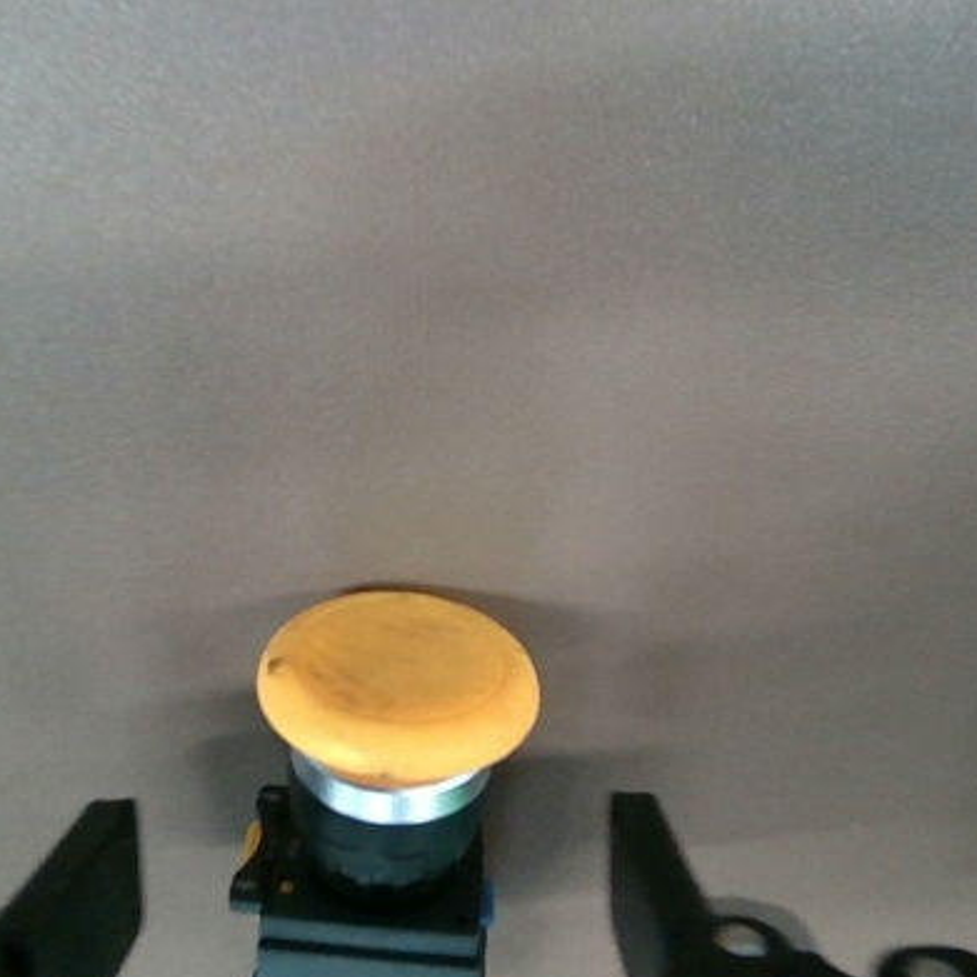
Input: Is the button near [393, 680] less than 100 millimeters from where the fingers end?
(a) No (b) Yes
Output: (b) Yes
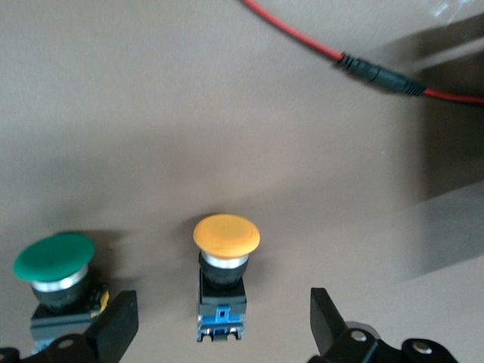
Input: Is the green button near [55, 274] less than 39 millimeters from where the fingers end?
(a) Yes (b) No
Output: (b) No
